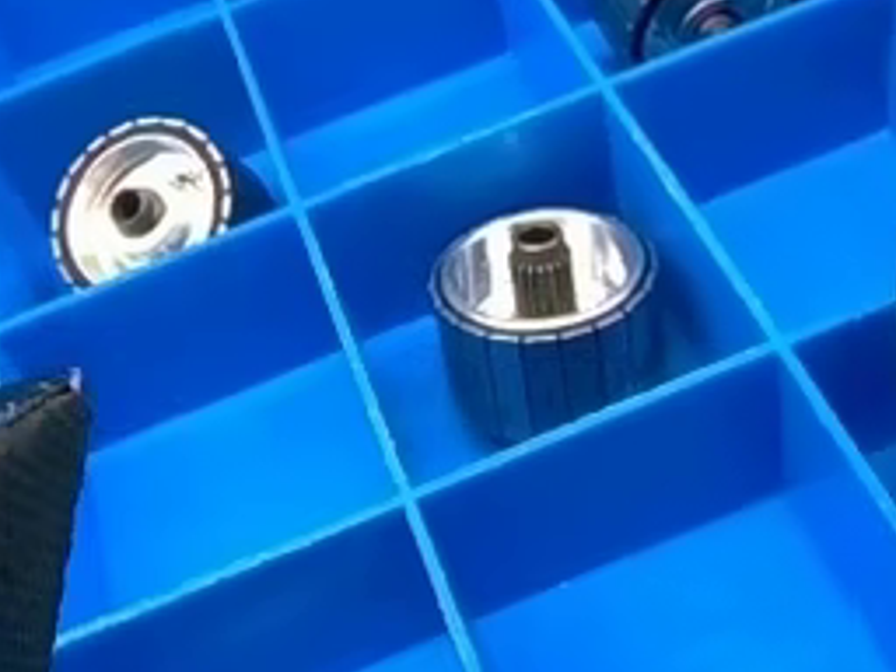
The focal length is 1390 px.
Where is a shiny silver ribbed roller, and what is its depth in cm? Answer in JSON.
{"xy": [540, 292], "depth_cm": 20.1}
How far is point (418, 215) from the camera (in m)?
0.22
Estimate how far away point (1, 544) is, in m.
0.09
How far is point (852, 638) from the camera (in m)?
0.18
